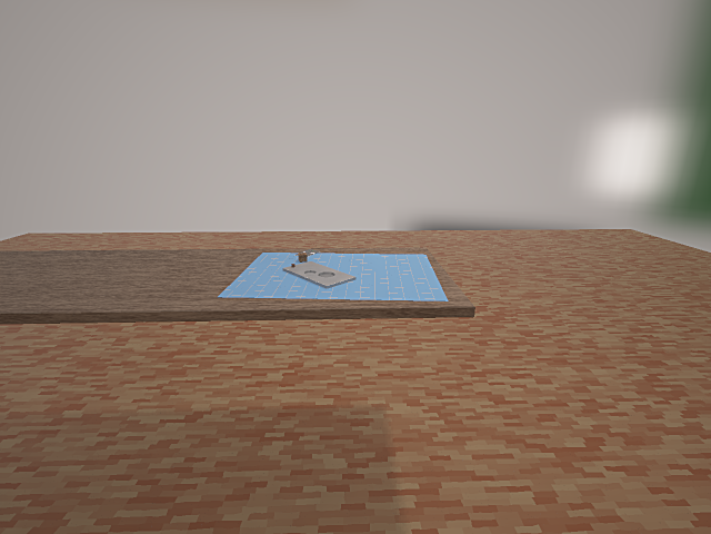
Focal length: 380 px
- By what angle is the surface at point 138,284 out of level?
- 0 degrees
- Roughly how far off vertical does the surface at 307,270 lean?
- 89 degrees
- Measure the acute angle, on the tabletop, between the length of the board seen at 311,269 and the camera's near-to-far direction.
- 43 degrees
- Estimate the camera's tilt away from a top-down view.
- 72 degrees
